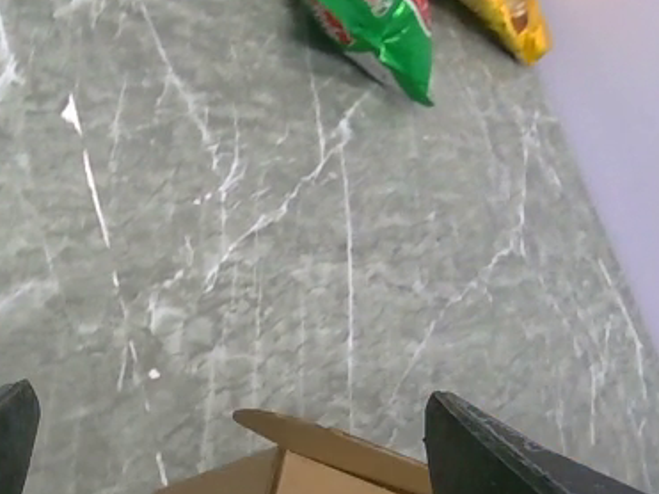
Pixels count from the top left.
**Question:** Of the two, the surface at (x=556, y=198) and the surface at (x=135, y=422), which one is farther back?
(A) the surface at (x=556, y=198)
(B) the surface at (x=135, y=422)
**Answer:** A

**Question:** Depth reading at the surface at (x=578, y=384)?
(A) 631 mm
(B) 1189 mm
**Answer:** A

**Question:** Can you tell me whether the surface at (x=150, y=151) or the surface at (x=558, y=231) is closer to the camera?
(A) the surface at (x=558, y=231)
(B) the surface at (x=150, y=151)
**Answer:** B

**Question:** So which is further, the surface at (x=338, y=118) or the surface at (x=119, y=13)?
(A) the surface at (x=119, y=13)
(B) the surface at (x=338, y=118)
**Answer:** B

